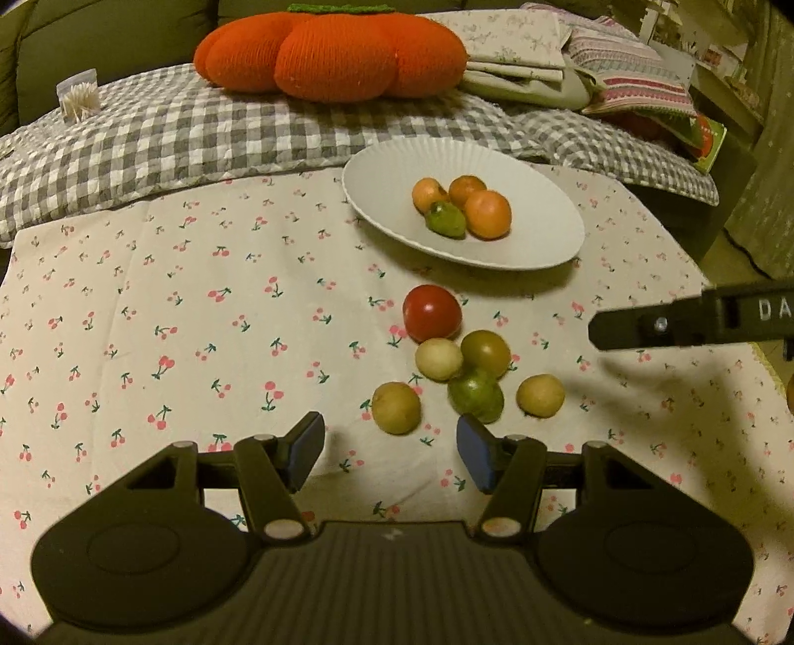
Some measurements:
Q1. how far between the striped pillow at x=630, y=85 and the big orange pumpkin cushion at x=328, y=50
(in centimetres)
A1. approximately 57.0 cm

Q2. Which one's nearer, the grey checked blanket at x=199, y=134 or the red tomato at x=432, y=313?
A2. the red tomato

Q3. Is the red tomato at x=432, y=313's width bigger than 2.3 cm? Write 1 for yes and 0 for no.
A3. 1

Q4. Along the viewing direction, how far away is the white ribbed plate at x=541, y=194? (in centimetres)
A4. approximately 32.8 cm

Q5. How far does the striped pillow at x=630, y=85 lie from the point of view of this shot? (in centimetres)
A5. approximately 46.2 cm

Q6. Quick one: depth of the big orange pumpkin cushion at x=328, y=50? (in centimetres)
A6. approximately 28.3 cm

